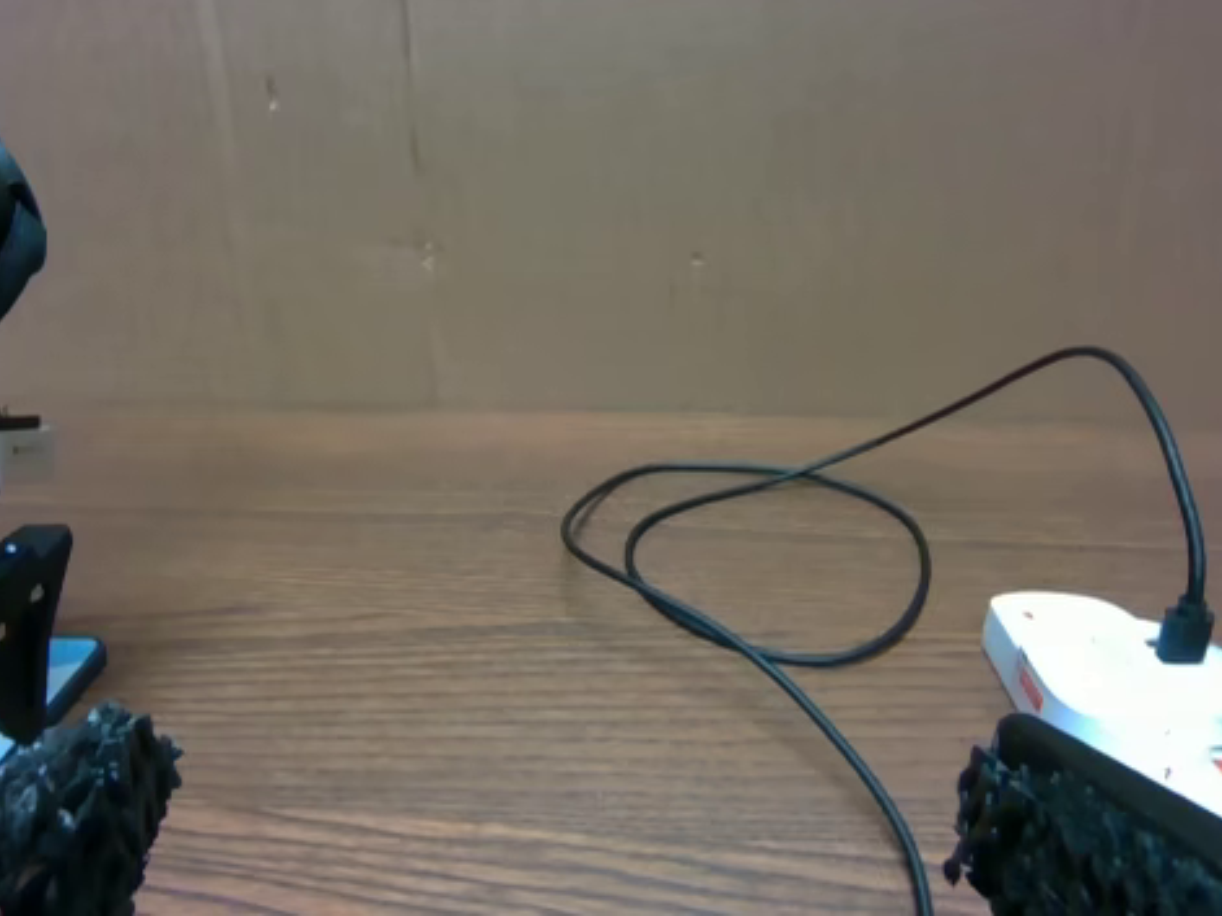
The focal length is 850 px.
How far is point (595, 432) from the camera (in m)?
0.601
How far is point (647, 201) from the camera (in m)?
0.569
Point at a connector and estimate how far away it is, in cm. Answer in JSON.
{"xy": [1189, 618], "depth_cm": 28.1}
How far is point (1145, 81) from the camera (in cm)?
50.4
